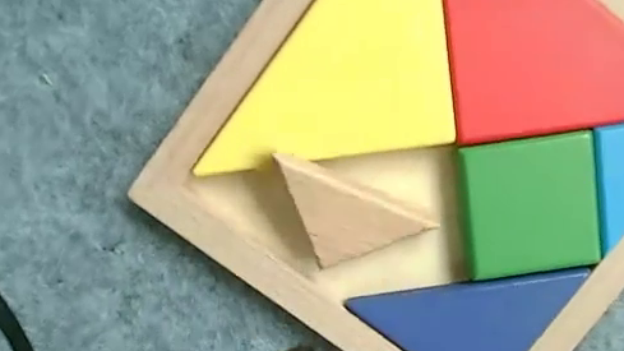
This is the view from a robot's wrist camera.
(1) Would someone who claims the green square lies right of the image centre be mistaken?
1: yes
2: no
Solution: 2: no
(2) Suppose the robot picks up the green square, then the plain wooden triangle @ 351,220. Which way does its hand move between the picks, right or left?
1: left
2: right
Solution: 1: left
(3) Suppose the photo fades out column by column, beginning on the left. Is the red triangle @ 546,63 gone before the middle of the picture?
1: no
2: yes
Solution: 1: no
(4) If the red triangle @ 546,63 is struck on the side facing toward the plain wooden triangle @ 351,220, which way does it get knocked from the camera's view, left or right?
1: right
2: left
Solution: 1: right
